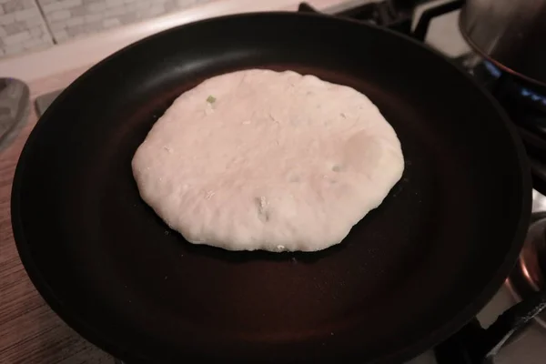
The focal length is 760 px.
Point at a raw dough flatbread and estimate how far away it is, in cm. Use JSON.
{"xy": [268, 162], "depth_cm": 44.6}
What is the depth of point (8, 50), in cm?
52.3
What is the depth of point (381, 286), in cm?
40.9
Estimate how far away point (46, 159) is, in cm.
44.1
